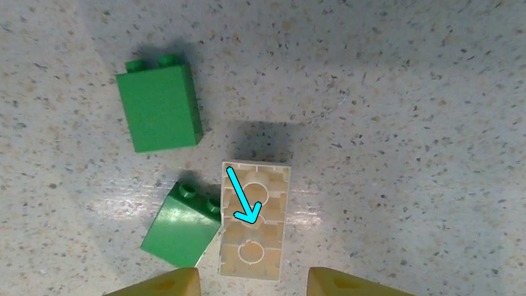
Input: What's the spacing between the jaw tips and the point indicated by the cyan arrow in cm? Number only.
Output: 7.3
